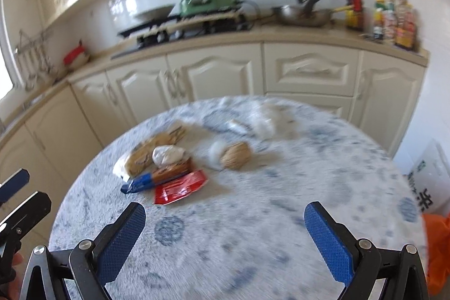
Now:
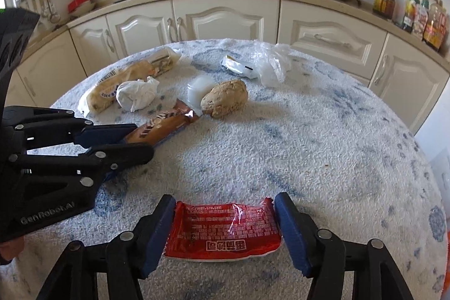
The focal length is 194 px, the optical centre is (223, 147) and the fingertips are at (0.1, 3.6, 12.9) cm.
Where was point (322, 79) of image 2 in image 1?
[303, 123]
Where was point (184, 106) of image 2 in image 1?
[207, 164]
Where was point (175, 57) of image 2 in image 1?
[187, 126]
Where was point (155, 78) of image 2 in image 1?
[176, 145]
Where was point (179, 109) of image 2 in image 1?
[204, 166]
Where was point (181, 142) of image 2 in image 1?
[213, 189]
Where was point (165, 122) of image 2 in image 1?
[200, 178]
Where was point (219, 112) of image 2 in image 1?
[235, 166]
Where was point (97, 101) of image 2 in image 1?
[132, 168]
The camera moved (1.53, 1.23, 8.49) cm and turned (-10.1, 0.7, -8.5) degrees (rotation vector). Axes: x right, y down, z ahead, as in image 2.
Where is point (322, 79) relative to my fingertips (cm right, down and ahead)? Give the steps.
In image 1: (303, 123)
Lens distortion: too large to triangulate
Depth ~ 21.2 cm
Right of the camera ~ 12.6 cm
Down from the camera ~ -8.6 cm
From the fingertips = (right, down, depth) - fingertips = (12.6, -8.6, 21.2) - (0.1, 3.6, 12.9) = (12.5, -12.2, 8.3) cm
Would the fingertips close on that exact spot? no
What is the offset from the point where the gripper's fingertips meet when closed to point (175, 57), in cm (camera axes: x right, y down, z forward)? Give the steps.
In image 1: (187, 126)
Lens distortion: too large to triangulate
Depth ~ 22.8 cm
Right of the camera ~ -6.2 cm
Down from the camera ~ -11.7 cm
From the fingertips = (right, down, depth) - fingertips = (-6.2, -11.7, 22.8) - (0.1, 3.6, 12.9) = (-6.3, -15.3, 9.9) cm
Would the fingertips close on that exact spot? no
